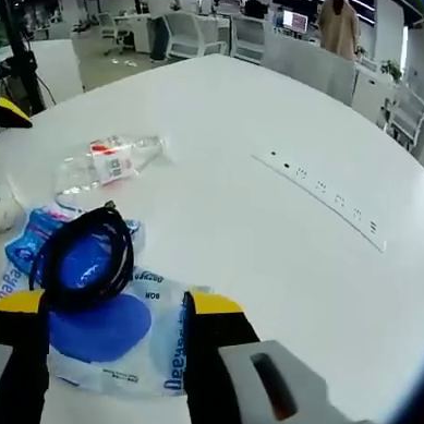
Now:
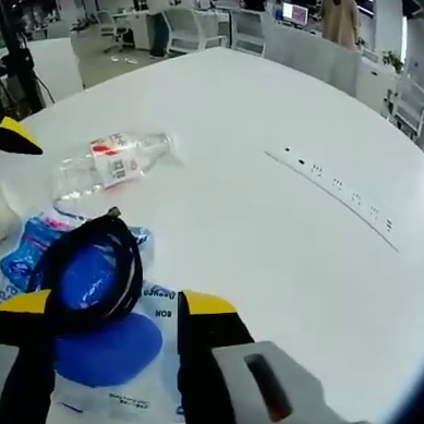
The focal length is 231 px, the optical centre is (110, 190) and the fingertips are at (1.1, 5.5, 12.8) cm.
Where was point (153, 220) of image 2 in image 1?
[146, 216]
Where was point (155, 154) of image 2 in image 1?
[148, 155]
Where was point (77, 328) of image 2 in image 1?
[74, 307]
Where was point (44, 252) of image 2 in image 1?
[46, 240]
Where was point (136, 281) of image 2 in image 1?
[128, 265]
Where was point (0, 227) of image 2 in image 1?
[6, 217]
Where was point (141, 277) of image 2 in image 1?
[132, 262]
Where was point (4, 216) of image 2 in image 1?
[11, 207]
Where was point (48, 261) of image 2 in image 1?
[49, 248]
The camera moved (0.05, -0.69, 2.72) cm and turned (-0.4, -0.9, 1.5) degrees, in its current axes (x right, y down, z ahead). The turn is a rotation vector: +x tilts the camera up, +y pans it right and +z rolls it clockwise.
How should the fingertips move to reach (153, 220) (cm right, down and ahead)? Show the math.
Match in image 1: (146, 216)
Lens distortion: small
Without the rotation = (146, 216) rotated by (0.4, 0.9, -1.5) degrees = (150, 213)
Shift in y = 213 - 220 = -7 px, too small to triangulate
Estimated depth ≈ 24.6 cm
Right of the camera = (x - centre x) × depth / focal length = (153 - 110) × 24.6 / 231 = 4.6 cm
Down from the camera = (y - centre y) × depth / focal length = (220 - 190) × 24.6 / 231 = 3.2 cm
From the fingertips = (right, down, depth) - fingertips = (4.6, 3.2, 24.6) - (1.1, 5.5, 12.8) = (3.5, -2.3, 11.8) cm
Would closing now pinch that exact spot? no
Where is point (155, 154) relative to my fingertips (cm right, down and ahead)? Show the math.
Match in image 1: (148, 155)
Lens distortion: small
Without the rotation = (148, 155) rotated by (0.4, 0.9, -1.5) degrees = (151, 152)
Shift in x = 151 - 155 = -4 px, too small to triangulate
Estimated depth ≈ 27.7 cm
Right of the camera = (x - centre x) × depth / focal length = (155 - 110) × 27.7 / 231 = 5.4 cm
Down from the camera = (y - centre y) × depth / focal length = (154 - 190) × 27.7 / 231 = -4.3 cm
From the fingertips = (right, down, depth) - fingertips = (5.4, -4.3, 27.7) - (1.1, 5.5, 12.8) = (4.3, -9.8, 14.9) cm
Would closing now pinch that exact spot? no
